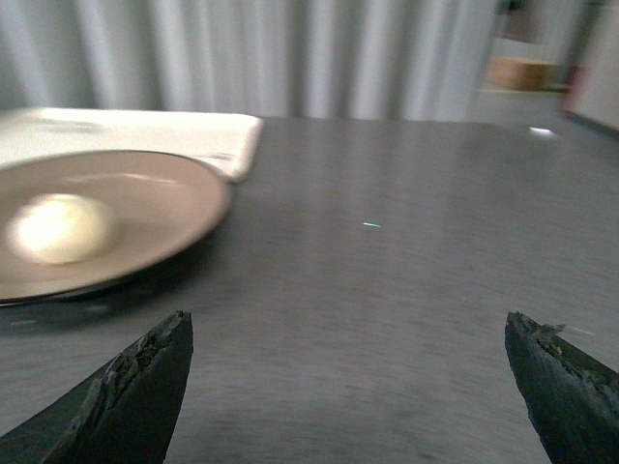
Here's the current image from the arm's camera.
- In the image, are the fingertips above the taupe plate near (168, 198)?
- no
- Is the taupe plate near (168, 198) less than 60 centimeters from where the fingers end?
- yes
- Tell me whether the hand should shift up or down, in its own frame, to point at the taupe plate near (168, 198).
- down
